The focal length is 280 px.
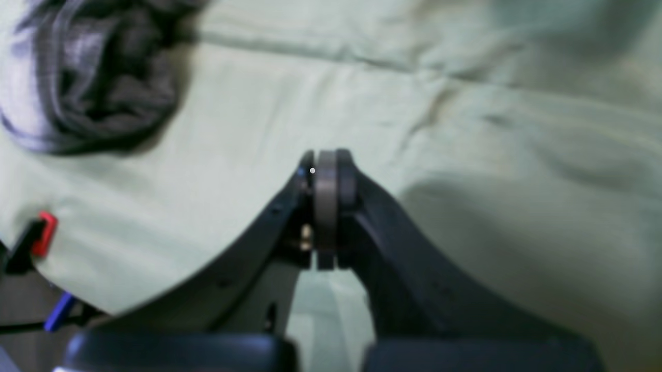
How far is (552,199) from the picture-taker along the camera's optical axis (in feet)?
0.433

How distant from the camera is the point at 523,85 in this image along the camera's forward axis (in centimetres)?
14.2

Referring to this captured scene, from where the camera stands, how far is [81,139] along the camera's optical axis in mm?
197

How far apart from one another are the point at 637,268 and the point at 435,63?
0.134 m

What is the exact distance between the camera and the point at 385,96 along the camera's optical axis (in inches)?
6.42

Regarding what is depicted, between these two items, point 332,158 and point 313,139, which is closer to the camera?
point 332,158

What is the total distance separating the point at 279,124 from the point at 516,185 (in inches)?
5.37

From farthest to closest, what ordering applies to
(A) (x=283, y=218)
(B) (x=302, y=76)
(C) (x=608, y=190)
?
(B) (x=302, y=76) > (C) (x=608, y=190) > (A) (x=283, y=218)

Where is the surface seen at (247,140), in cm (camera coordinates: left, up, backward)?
(5.5, 3.0, -18.7)

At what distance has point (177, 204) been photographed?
19.6cm

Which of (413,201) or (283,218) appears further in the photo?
(413,201)

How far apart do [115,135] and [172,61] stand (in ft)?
0.230

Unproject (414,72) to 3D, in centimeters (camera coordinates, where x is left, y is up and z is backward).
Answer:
(-4.6, 6.4, -15.8)

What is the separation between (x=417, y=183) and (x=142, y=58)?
20.7cm

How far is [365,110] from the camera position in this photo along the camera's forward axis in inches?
6.56

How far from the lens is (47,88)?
0.585ft

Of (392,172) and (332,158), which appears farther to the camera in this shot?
(392,172)

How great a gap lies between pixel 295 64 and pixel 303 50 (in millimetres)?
10

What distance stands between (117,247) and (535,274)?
0.261m

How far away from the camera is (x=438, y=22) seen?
16.3 centimetres

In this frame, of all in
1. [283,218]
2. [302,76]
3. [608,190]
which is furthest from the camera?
[302,76]

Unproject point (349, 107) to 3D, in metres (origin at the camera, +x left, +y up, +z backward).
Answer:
(-0.010, 0.047, -0.168)

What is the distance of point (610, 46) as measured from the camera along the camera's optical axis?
5.44 inches
